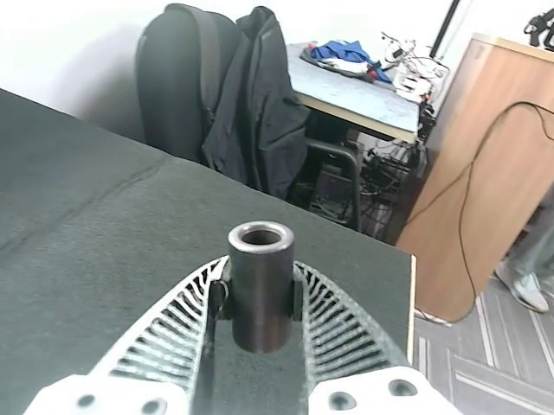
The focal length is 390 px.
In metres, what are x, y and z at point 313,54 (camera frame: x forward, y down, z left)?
(1.443, -0.539, -0.148)

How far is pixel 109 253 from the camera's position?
0.309 m

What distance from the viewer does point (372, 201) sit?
1.818 metres

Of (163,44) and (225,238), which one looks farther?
(163,44)

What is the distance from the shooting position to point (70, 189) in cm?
36.8

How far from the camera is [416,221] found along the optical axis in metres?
1.221

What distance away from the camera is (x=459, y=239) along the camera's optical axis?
3.833ft

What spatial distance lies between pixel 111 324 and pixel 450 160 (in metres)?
1.059

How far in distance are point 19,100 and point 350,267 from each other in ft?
1.502

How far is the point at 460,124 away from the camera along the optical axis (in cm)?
105.7

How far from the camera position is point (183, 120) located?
62.4 cm

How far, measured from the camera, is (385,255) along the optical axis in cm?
40.1

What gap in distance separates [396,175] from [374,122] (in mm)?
997

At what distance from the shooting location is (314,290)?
0.361 feet

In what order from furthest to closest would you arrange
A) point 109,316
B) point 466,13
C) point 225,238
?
point 466,13, point 225,238, point 109,316

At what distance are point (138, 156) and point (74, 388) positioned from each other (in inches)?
15.90

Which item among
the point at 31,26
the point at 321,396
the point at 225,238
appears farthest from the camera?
the point at 31,26

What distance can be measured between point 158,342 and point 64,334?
7.48 inches

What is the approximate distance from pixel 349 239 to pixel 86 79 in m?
0.504

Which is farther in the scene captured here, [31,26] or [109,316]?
[31,26]

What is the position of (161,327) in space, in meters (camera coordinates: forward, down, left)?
(0.094, 0.030, 0.027)

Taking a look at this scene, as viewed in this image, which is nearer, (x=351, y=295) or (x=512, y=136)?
(x=351, y=295)

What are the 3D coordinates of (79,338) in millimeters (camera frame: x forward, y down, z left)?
(242, 84, 119)
